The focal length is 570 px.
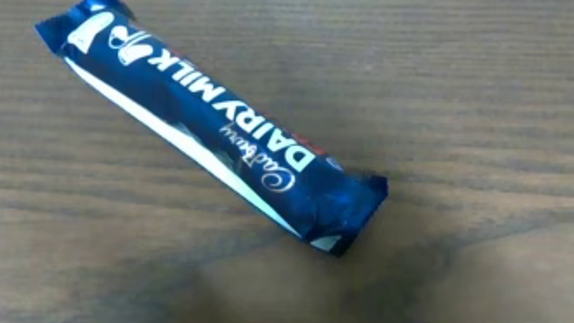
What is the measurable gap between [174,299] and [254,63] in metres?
0.103

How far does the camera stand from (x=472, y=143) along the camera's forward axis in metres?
0.222

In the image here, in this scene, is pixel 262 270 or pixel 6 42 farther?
pixel 6 42

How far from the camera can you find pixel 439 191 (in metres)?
0.213

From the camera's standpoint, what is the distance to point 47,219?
0.696 feet

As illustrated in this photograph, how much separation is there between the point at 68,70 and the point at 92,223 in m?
0.071

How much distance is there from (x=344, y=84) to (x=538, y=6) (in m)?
0.098

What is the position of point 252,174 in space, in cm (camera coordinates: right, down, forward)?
(-1.2, 0.5, 19.7)

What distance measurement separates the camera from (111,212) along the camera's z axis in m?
0.213

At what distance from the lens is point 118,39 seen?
21.7 cm

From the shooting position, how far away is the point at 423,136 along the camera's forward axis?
224 millimetres

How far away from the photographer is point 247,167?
0.648 feet

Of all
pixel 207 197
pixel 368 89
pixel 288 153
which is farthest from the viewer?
pixel 368 89

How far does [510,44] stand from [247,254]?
0.145m

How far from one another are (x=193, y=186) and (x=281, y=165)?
4.2 cm

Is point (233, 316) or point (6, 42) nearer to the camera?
point (233, 316)

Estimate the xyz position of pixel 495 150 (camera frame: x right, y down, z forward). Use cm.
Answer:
(8.2, -0.4, 22.0)

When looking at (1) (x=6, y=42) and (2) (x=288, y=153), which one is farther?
(1) (x=6, y=42)

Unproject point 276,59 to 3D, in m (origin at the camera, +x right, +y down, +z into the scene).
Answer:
(-0.004, -0.043, 0.242)

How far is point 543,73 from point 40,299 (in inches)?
8.53

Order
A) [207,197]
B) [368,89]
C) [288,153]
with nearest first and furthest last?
1. [288,153]
2. [207,197]
3. [368,89]

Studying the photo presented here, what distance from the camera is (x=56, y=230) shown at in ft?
0.690

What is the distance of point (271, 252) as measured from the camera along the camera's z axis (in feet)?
0.669
